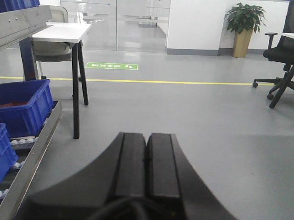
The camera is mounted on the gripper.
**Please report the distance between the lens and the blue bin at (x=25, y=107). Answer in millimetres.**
Around 1040 millimetres.

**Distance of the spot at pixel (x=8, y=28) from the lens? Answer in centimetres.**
The spot at pixel (x=8, y=28) sits about 80.6 centimetres away.

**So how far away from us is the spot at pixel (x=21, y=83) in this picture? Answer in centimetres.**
About 131.8 centimetres from the camera.

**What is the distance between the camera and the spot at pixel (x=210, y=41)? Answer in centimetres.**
Approximately 411.3 centimetres.

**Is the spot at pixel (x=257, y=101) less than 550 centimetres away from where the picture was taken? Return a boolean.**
true

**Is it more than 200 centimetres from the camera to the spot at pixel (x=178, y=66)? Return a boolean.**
true

